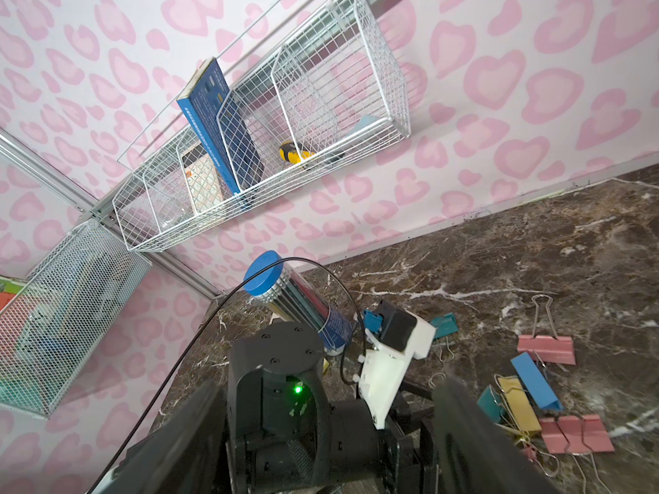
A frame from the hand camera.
### If this were one lens of a stereo pair, which would show the smaller disparity between left and right images: the blue lid or the pink clip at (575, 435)?
The blue lid.

### In a per-half count of items, which half's total, left or right, does the pink clip add to?
Right.

### Compared with the pink clip, does the blue lid need the focus ring turned more toward infinity?
Yes.

### With only leftward moves allowed in the camera's view, which of the pink clip or the blue lid should be moved to close the gap between them?
The pink clip.

### If you pan a magnifier downward starting at the photo's top edge, which of the pink clip or the blue lid does it pass over first?
The blue lid.

